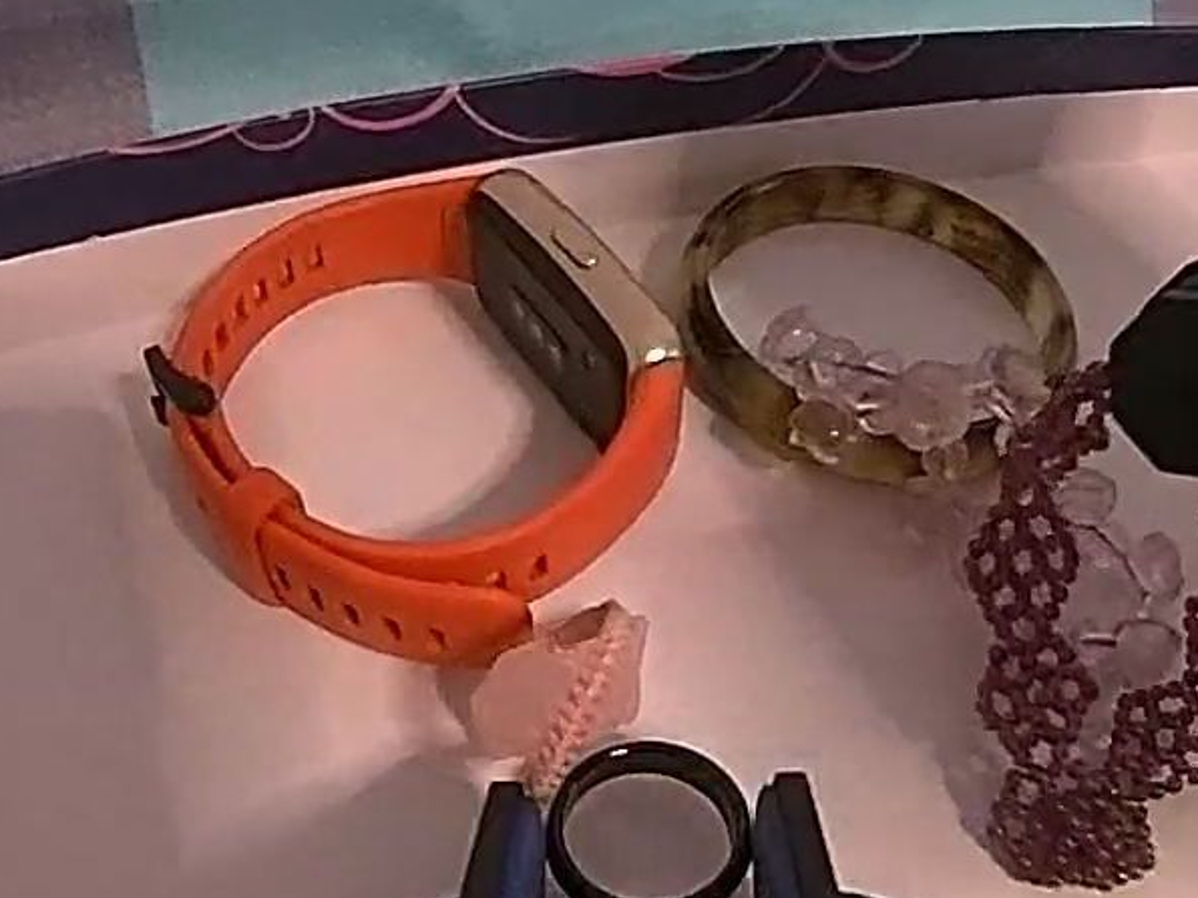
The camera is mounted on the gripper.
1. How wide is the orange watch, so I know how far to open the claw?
6.2 cm
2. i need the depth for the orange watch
16.4 cm
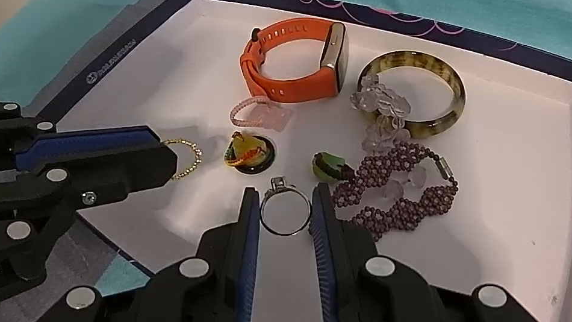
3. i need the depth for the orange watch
19.6 cm
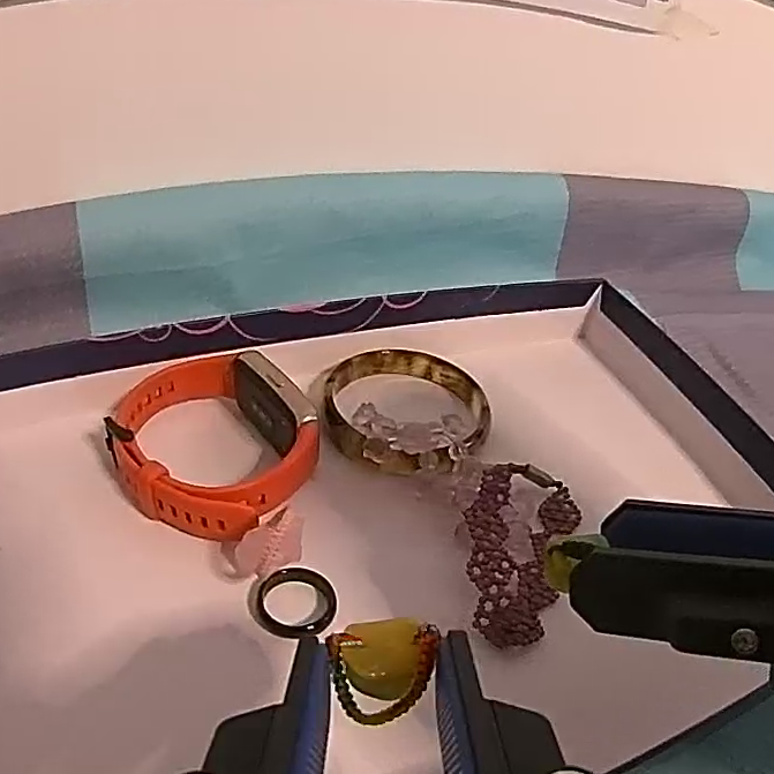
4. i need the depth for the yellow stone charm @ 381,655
12.3 cm
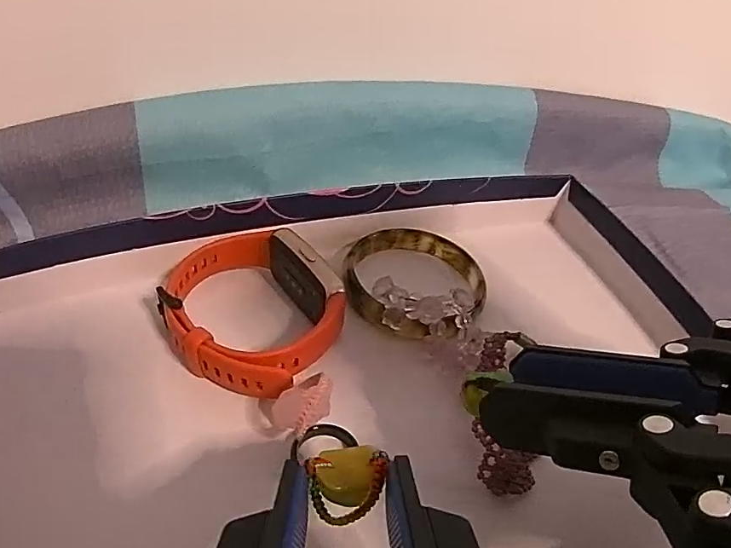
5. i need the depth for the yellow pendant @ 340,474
12.2 cm
